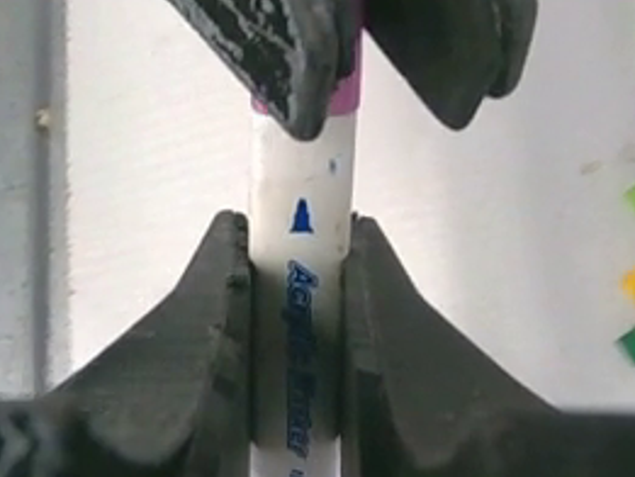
Need depth of the spot at column 108, row 302 from the camera. Give it in cm.
~34.2cm
Check the photo: how much farther is the spot at column 110, row 312 than the spot at column 458, row 93, in cm?
~24.5cm
How much distance separates the camera from the spot at column 198, row 205, in cm?
~33.5cm
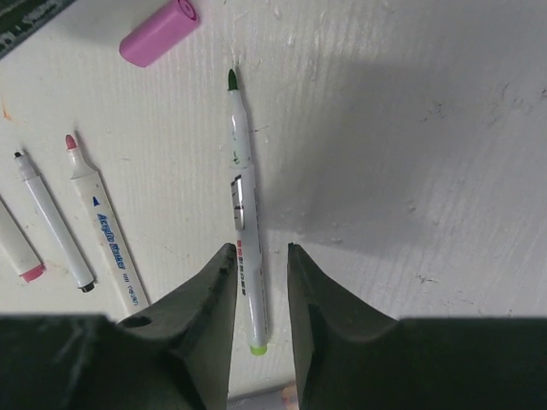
Need depth of the spot at column 26, row 7 from the camera. Give it in cm.
~8.6cm
Check the photo: how much farther is the spot at column 387, row 238 than the spot at column 365, row 19, in cm?
~2.9cm
How much distance separates the camera from the spot at column 224, row 55, in cm?
~13.6cm
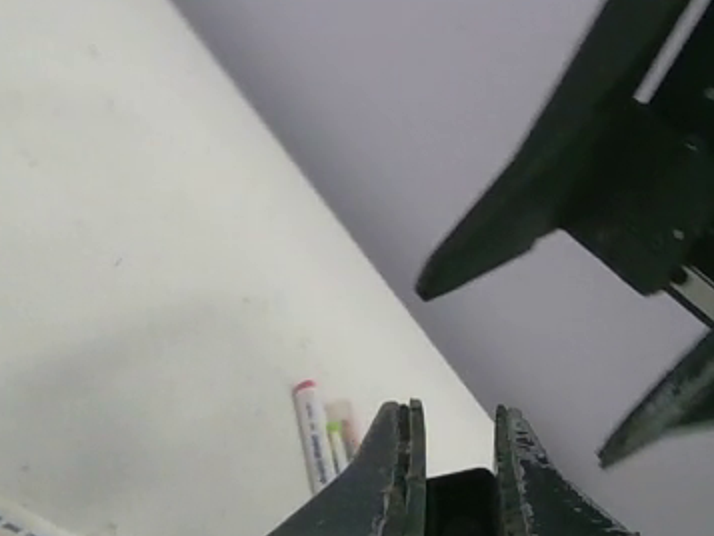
Need depth of the spot at column 263, row 201 from the camera. Give it in cm.
~59.9cm
Check the photo: how much farther is the spot at column 163, row 83 than the spot at column 331, row 535, in cm?
~51.5cm
How much distance separates the camera from the spot at column 395, row 31, in cm?
~68.9cm
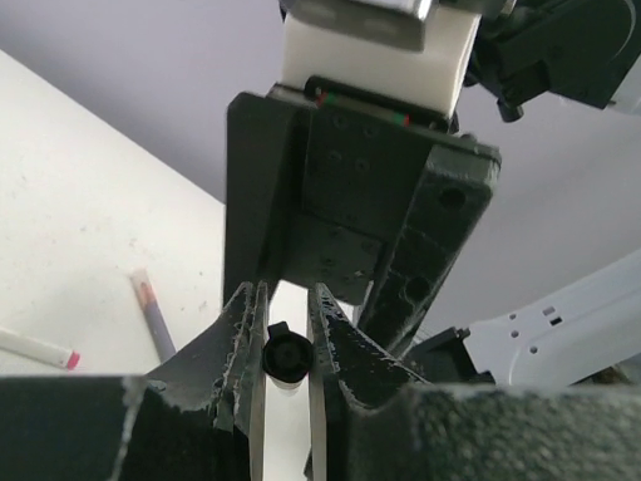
Need depth of the spot at column 440, row 359 from the camera. Give it in cm.
~38.8cm
Check the photo: how much farther is the spot at column 201, row 74 than the spot at column 4, row 345, in cm?
~30.4cm
How much distance separates the camera from the spot at column 196, row 307, in cm?
~46.6cm
